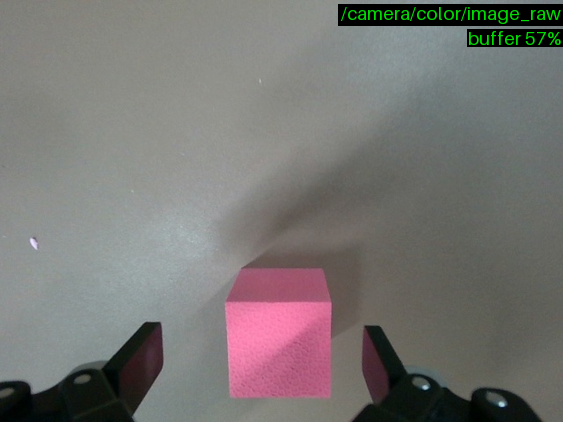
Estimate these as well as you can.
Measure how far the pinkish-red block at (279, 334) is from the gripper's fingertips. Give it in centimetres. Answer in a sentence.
The Euclidean distance from the gripper fingertips to the pinkish-red block at (279, 334) is 3.1 centimeters.

